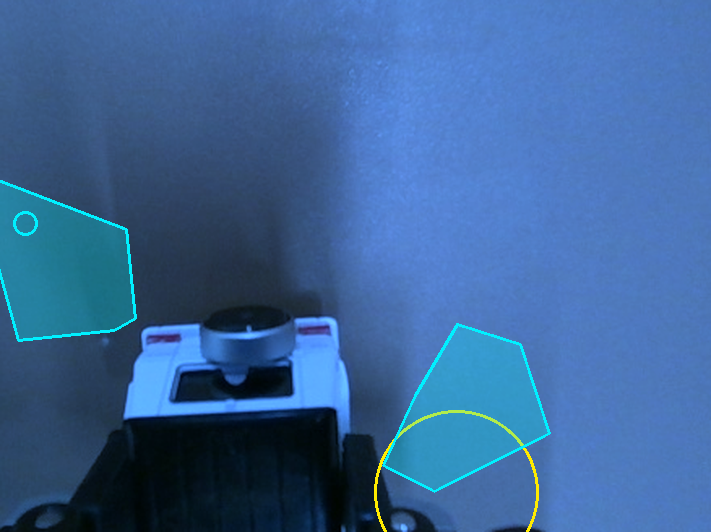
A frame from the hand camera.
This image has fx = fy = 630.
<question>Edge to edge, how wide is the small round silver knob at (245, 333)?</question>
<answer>I'd put it at 2 centimetres.</answer>
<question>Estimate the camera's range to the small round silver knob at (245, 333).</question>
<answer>About 14 centimetres.</answer>
